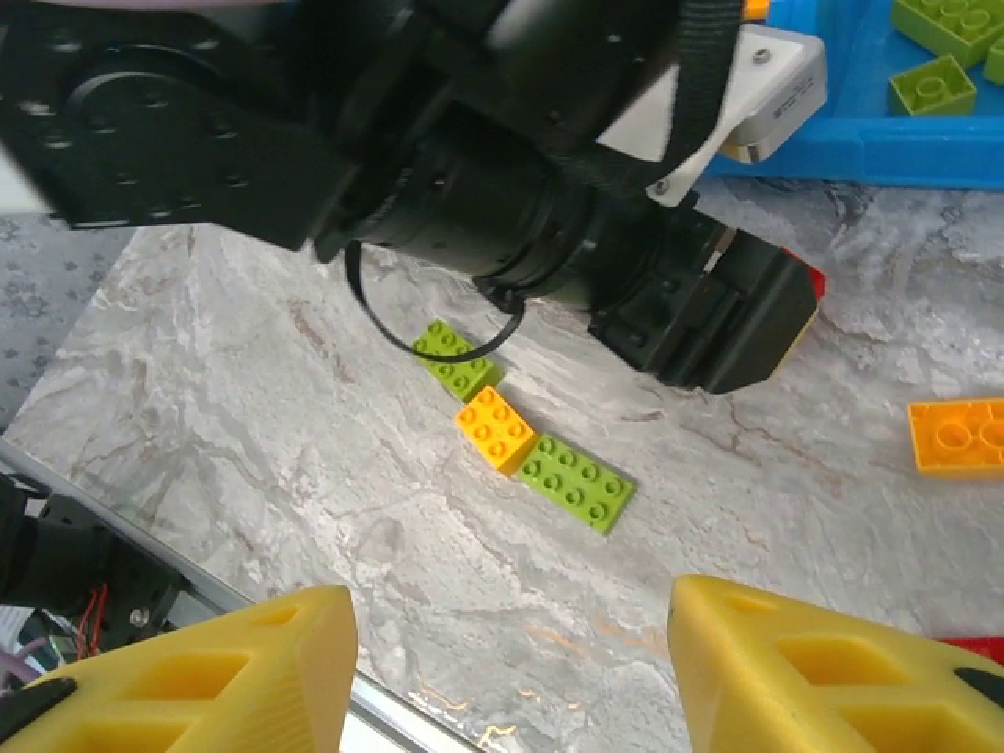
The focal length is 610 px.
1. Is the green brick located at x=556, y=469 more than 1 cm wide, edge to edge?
Yes.
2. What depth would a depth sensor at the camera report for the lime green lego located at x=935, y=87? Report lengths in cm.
34.2
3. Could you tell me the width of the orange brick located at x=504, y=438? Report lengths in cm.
3.1
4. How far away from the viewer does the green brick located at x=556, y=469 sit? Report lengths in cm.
35.2
